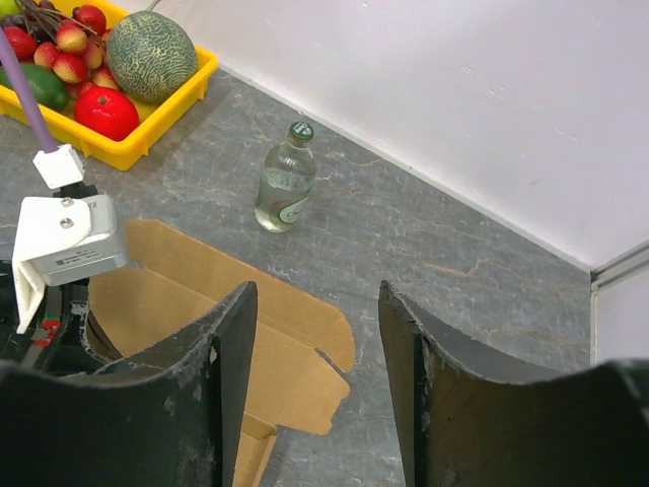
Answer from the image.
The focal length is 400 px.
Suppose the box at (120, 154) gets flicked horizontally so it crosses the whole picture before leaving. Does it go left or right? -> right
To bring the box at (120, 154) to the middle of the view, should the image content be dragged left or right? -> right
